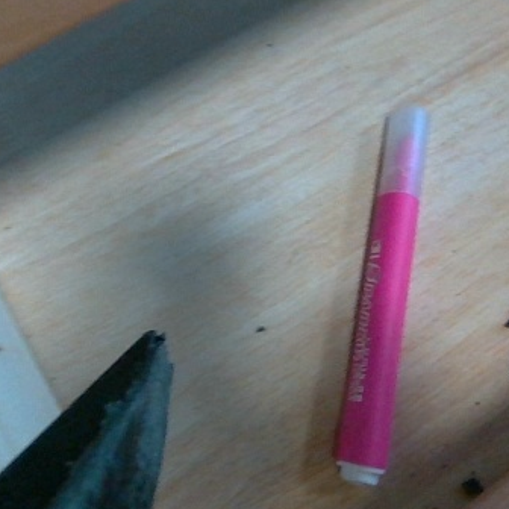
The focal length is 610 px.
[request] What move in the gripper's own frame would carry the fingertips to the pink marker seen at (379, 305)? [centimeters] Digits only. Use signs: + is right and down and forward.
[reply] (2.6, 5.5, 8.7)
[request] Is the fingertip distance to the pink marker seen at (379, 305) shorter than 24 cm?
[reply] yes
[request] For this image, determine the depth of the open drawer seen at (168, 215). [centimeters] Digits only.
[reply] 22.5
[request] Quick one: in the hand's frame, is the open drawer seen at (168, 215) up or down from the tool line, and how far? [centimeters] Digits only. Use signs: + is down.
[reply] 3.8
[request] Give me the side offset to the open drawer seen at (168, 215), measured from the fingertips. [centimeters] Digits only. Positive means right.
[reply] -4.9
